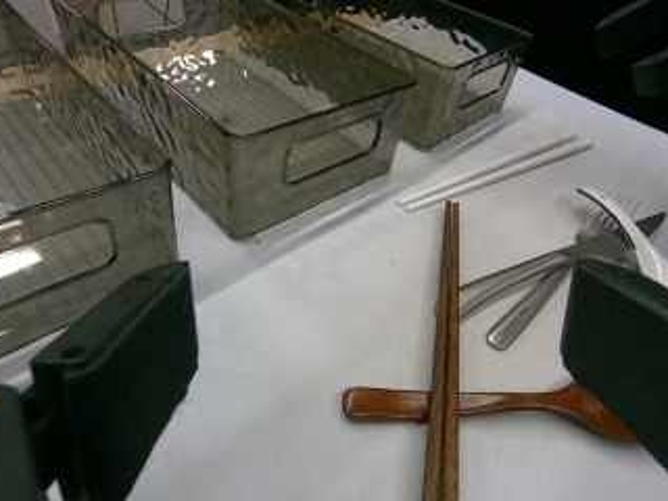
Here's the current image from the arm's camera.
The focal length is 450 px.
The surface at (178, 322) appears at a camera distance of 8.9 centimeters.
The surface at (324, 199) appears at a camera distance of 32.2 centimeters.
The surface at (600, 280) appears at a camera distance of 8.0 centimeters.
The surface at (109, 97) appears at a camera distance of 34.9 centimeters.
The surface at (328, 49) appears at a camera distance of 36.3 centimeters.
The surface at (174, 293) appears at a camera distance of 8.6 centimeters.
